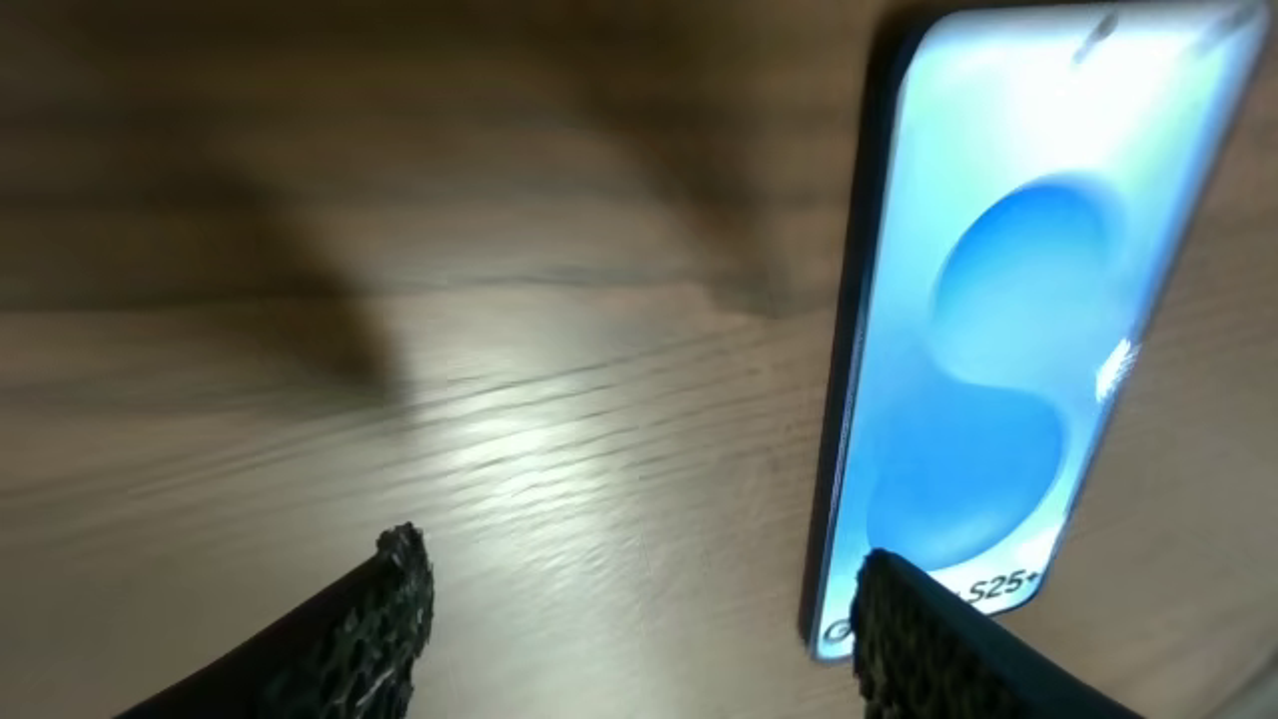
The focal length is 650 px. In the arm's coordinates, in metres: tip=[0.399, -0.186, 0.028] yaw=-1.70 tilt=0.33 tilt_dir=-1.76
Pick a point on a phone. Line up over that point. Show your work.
Phone: at (1049, 110)
Where the gripper would land: (585, 469)
Offset right in the picture ≈ 0.078 m
Offset up in the picture ≈ 0.063 m
Picture right, in the arm's axes = (cos(yaw), sin(yaw)) = (cos(-1.70), sin(-1.70)) = (-0.129, -0.992)
Picture up, in the arm's axes = (-sin(yaw), cos(yaw)) = (0.992, -0.129)
Move = offset right × picture right + offset up × picture up = 0.078 × (-0.129, -0.992) + 0.063 × (0.992, -0.129) = (0.052, -0.086) m
New position = tip + move = (0.399, -0.186) + (0.052, -0.086) = (0.451, -0.272) m
Distance to move = √(0.052² + (-0.086)²) = 0.100 m
Lined up before the move (within 0.02 m)? 0.100 ≥ 0.02, so no
